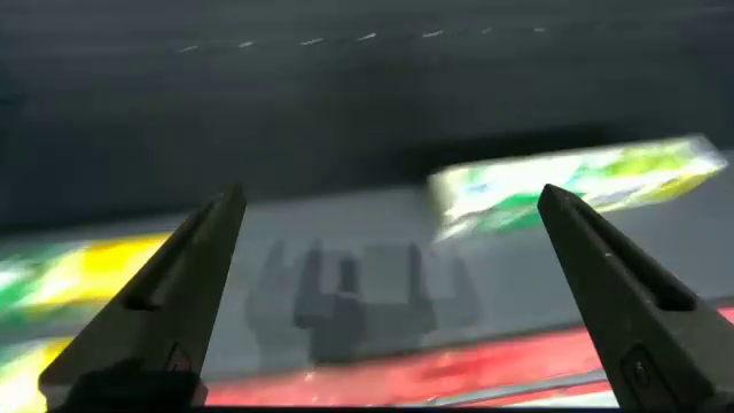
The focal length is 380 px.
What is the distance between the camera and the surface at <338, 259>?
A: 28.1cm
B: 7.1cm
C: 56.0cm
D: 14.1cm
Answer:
A
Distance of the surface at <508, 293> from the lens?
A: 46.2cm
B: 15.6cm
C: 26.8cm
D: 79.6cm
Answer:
C
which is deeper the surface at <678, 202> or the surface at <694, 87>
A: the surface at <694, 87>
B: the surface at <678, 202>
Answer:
A
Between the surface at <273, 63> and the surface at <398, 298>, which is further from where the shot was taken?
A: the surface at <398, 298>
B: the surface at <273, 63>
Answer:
B
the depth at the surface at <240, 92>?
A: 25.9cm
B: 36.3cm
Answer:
B
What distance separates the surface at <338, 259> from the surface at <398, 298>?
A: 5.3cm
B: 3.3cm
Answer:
A
